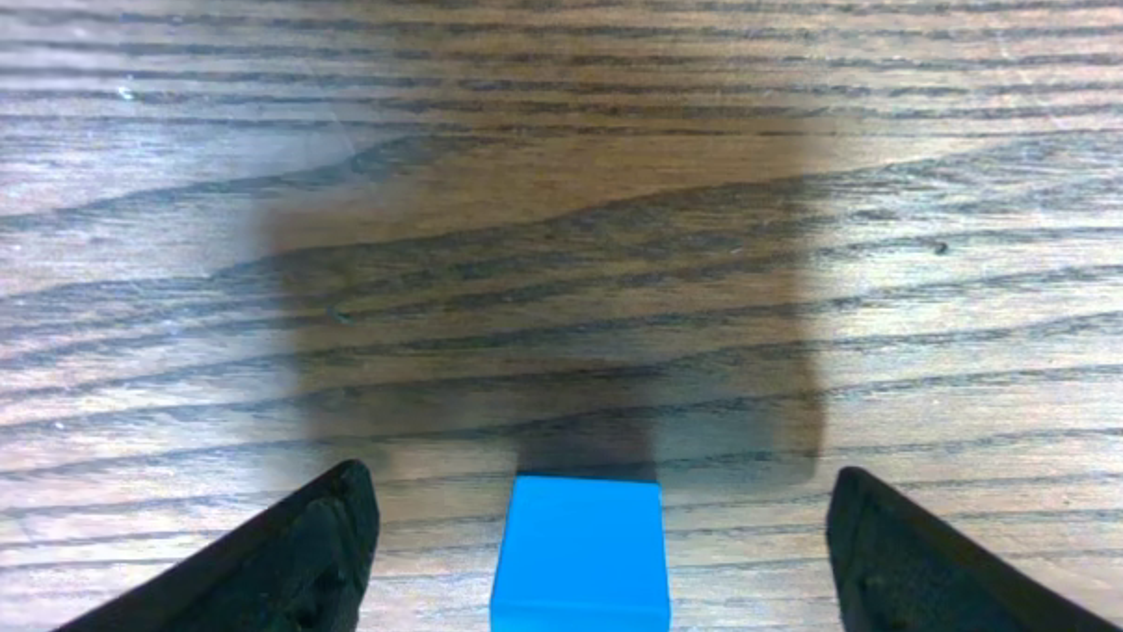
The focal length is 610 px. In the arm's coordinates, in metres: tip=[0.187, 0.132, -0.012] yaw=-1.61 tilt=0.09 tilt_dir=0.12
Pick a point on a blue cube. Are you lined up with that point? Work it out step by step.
Blue cube: at (581, 567)
Where the gripper would land: (594, 501)
Gap right in the picture: about -0.002 m
Gap up in the picture: about -0.004 m
Picture right, in the arm's axes = (cos(yaw), sin(yaw)) = (cos(-1.61), sin(-1.61)) = (-0.039, -0.999)
Picture up, in the arm's axes = (-sin(yaw), cos(yaw)) = (0.999, -0.039)
Move = gap right * picture right + gap up * picture up = -0.002 * (-0.039, -0.999) + (-0.004) * (0.999, -0.039) = (-0.004, 0.002) m
Target = tip + move = (0.187, 0.132) + (-0.004, 0.002) = (0.183, 0.134) m
Length of the move = sqrt((-0.004)^2 + 0.002^2) = 0.004 m
Lined up (within 0.02 m)? 0.004 < 0.02, so yes
